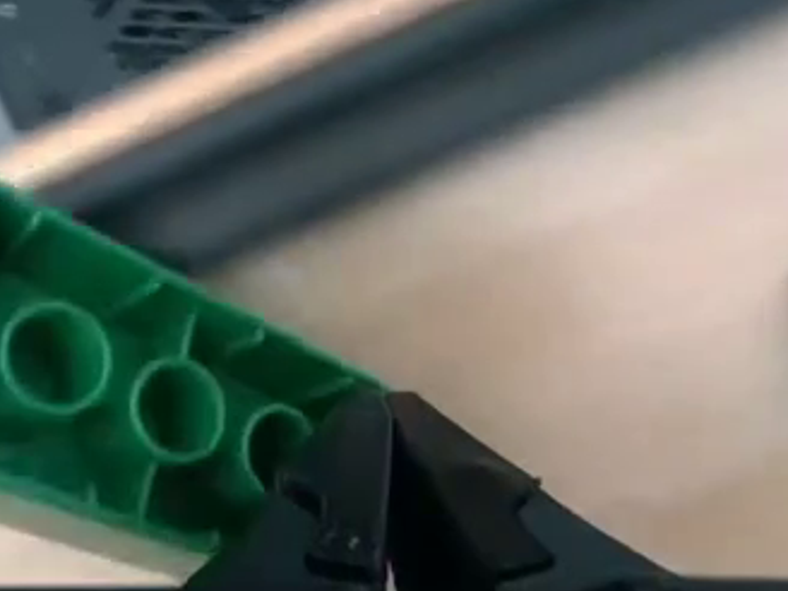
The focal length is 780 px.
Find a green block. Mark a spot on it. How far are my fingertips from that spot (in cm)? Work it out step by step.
Where the fingertips would meet: at (381, 436), depth ~ 11.0 cm
Green block: at (92, 395), depth ~ 9.1 cm
Forward = object depth - fingertip depth = 9.1 - 11.0 = -1.9 cm
Right of the fingertips ~ -3.5 cm
Down from the fingertips ~ -0.8 cm
Total distance = sqrt(forward**2 + right**2 + down**2) = sqrt((-1.9)**2 + (-3.5)**2 + (-0.8)**2) = 4.1 cm
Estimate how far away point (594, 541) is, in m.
0.065
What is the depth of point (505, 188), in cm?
12.4
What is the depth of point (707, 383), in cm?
12.2
